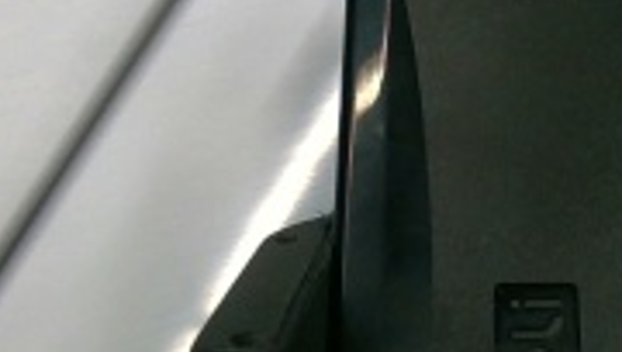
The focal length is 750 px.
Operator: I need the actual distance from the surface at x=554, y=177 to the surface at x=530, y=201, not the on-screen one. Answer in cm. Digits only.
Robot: 0.4
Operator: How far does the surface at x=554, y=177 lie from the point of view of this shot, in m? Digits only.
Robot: 0.080
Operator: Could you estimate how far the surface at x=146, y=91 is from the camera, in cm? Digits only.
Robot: 14.1
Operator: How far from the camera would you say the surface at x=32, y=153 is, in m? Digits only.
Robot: 0.145
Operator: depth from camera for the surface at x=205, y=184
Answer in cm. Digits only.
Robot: 13.3
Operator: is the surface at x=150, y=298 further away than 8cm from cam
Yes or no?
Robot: Yes.
